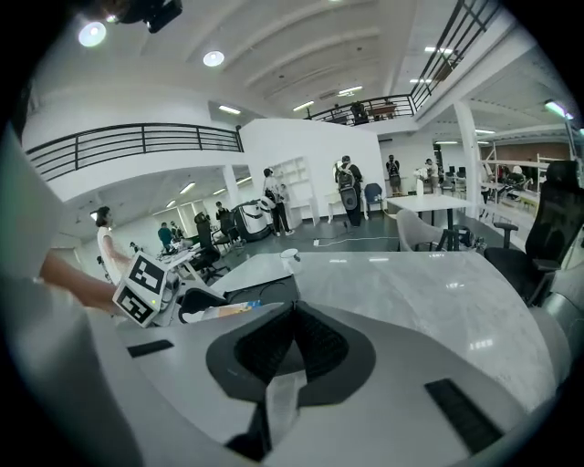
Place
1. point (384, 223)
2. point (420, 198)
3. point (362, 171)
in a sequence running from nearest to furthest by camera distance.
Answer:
point (420, 198) < point (384, 223) < point (362, 171)

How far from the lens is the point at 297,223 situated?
4143mm

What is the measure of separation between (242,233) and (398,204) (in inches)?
139.32

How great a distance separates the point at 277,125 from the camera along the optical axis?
3.363 m

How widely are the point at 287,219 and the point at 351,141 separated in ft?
8.728

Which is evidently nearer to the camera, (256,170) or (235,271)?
(235,271)

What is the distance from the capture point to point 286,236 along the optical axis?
3.460m

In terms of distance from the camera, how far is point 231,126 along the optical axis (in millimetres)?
5056

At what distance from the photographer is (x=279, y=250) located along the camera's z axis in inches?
109.43

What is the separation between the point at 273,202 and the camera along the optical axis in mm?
3452

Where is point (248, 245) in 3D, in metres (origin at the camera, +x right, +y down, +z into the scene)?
(-1.232, 0.296, 3.567)

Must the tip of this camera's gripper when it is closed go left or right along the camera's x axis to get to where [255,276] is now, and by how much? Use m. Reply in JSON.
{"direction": "left", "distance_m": 0.178}

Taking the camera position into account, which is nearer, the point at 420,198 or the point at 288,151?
the point at 420,198

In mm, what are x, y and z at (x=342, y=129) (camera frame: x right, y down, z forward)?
(1215, -2661, 2887)

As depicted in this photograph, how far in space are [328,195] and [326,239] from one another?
4.617 feet

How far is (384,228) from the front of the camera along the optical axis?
2.484 meters

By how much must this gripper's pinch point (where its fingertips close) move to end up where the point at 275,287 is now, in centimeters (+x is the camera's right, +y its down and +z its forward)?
(-5.4, 11.3, 30.5)

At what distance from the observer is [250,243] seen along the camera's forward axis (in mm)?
3660

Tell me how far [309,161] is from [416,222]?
3.351 m

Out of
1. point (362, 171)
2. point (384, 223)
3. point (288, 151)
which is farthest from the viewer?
point (288, 151)

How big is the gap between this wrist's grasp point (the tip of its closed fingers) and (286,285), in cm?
32.1

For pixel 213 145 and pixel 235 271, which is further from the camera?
pixel 213 145

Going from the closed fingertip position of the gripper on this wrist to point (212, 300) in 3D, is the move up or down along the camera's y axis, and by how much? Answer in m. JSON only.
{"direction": "down", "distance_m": 0.090}

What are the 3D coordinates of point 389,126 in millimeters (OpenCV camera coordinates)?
(3167, -3643, 3347)

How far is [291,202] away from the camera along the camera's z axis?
3.955 metres

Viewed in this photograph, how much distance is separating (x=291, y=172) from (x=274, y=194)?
92.6cm

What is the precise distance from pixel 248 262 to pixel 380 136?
6.286m
